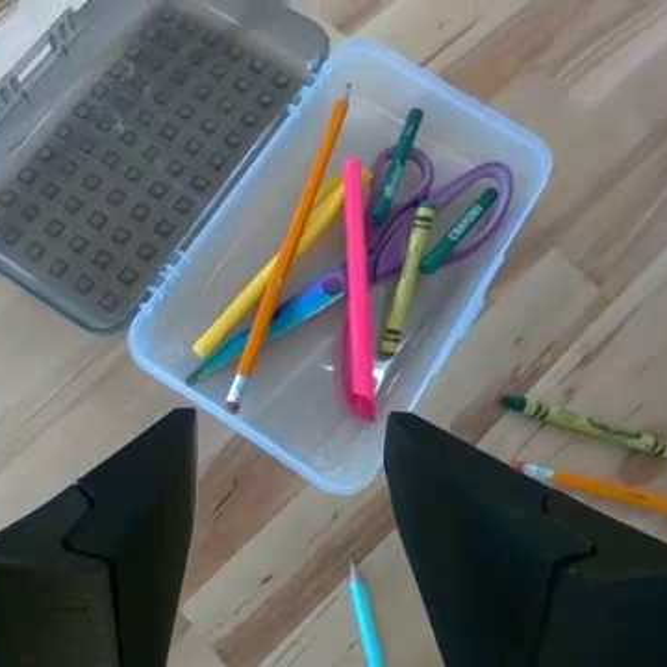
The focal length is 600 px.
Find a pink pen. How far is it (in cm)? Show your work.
Position in the image: (360, 336)
Endpoints: (351, 158), (359, 417)
Apparent size = √((359 - 351)² + (417 - 158)²) = 259 px
Physical size ≈ 14.0 cm
Depth = focal length × physical size / apparent size = 600 × 14.0 / 259 = 32.4 cm
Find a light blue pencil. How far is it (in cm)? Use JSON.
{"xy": [360, 595], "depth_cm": 28.6}
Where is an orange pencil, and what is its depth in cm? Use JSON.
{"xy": [269, 302], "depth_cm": 31.3}
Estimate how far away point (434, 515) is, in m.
0.085
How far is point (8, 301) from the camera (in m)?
0.325
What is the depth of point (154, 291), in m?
0.291
